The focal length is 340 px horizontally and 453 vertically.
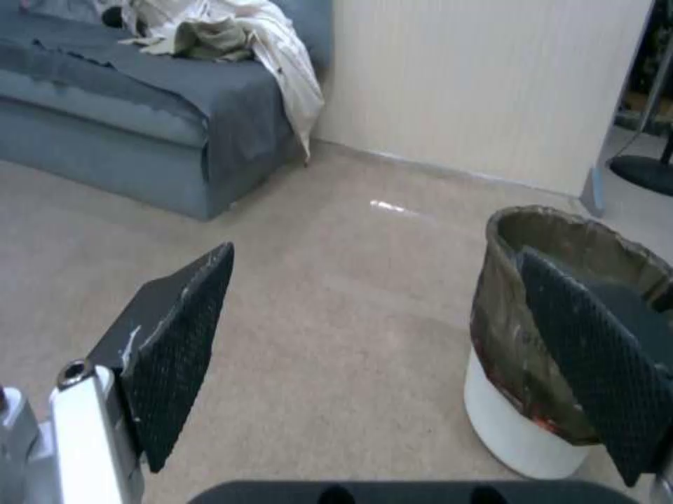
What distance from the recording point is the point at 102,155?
0.996m

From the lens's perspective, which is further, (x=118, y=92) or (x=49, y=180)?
(x=49, y=180)

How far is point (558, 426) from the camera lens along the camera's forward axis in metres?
0.451

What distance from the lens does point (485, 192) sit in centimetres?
137.1

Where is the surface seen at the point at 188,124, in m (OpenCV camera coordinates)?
(-0.365, -0.243, 0.851)

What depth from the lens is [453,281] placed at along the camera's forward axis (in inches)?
35.46

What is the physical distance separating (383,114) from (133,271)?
1.096m

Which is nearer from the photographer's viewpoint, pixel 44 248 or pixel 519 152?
pixel 44 248

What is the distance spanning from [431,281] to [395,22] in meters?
0.882

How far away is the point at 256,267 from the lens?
841mm

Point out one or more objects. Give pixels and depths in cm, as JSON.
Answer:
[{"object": "trash can", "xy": [533, 363], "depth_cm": 45.2}]

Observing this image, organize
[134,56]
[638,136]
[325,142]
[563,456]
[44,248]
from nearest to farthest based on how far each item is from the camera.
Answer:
1. [563,456]
2. [44,248]
3. [134,56]
4. [325,142]
5. [638,136]

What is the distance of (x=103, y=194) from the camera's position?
40.21 inches

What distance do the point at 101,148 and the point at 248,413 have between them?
0.818 metres

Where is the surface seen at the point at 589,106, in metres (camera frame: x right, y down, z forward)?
(0.966, -0.426, 1.297)

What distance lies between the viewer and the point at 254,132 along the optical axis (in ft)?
3.406

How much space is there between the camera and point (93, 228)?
34.68 inches

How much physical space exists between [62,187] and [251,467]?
3.151ft
